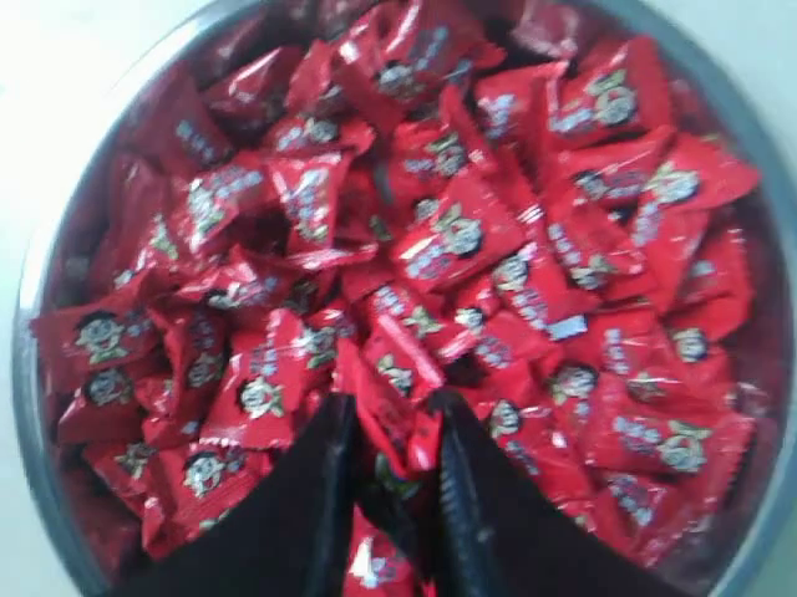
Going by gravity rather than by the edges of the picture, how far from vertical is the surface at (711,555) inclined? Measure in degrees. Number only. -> 27
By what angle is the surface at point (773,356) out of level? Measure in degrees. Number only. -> 64
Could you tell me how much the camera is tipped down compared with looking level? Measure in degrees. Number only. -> 79
